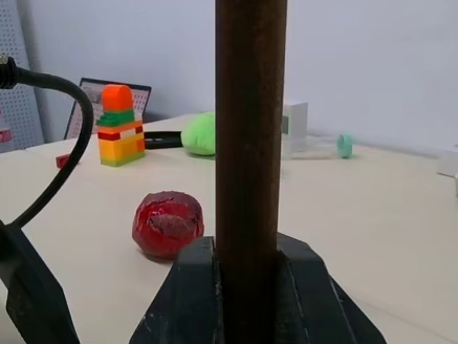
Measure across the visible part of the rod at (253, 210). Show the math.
Real size ≈ 1.2 cm
Opposite edges: (216, 210), (278, 210)
Size in pixels = 278 - 216 = 62 px
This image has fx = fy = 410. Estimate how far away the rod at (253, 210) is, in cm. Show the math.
Depth = focal length · real size / size in pixels = 410 · 1.2 / 62 = 7.9 cm
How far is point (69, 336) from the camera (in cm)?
13.8
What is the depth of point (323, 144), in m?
0.639
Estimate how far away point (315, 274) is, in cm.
7.5
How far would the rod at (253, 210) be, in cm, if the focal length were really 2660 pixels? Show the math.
Depth = focal length · real size / size in pixels = 2660 · 1.2 / 62 = 51.5 cm
